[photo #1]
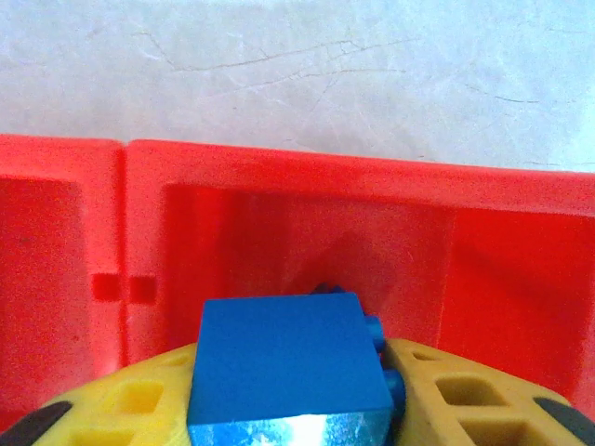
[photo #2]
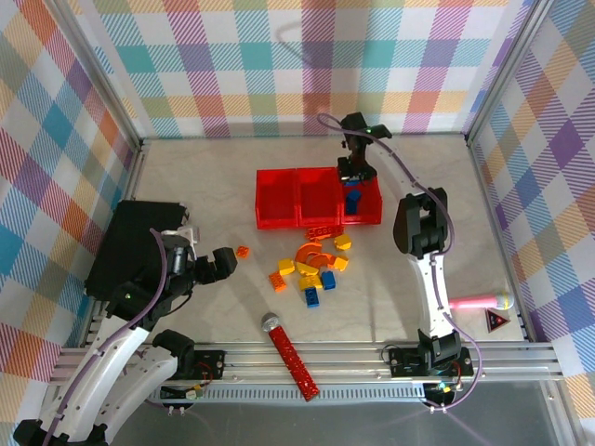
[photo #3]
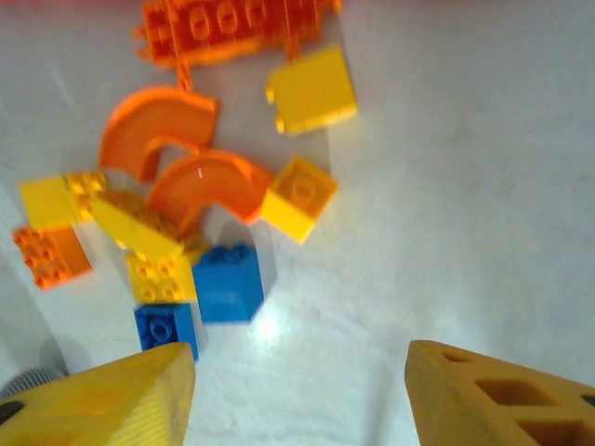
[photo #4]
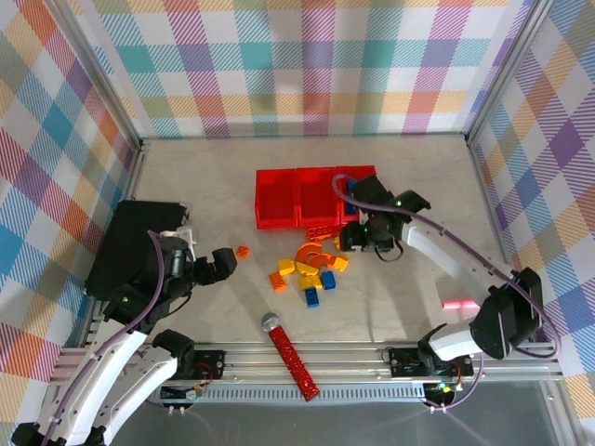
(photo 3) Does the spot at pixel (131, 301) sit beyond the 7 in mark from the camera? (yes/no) yes
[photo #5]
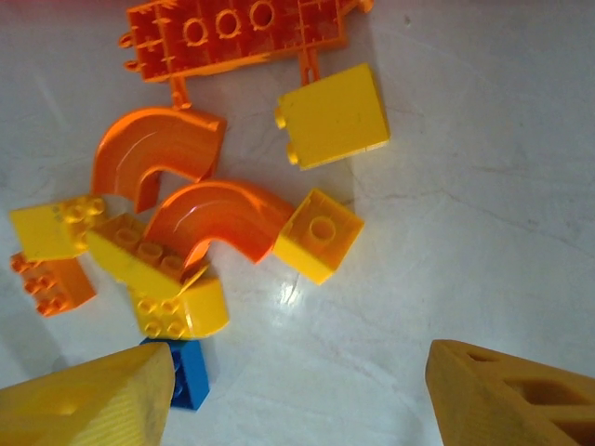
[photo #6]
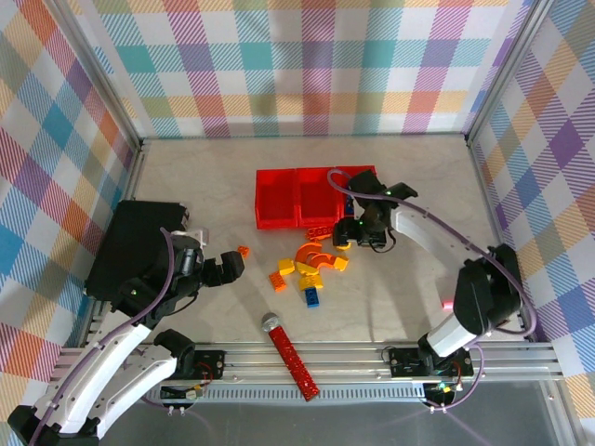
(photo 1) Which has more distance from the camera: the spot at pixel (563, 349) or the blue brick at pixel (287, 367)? the spot at pixel (563, 349)
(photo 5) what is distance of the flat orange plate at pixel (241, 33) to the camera about 6.1 in
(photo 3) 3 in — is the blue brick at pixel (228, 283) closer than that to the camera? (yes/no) no
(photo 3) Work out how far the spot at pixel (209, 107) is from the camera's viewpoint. about 8.4 in
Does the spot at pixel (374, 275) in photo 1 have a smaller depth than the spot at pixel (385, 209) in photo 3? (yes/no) yes
